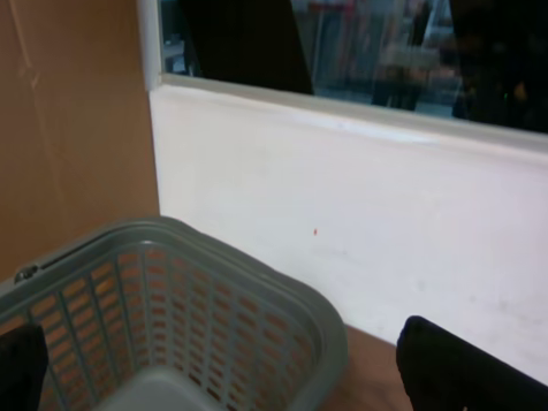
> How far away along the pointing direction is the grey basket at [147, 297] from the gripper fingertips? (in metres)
0.316
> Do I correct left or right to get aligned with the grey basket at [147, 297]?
left
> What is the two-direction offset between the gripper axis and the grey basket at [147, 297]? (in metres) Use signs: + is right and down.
[-0.097, 0.254]
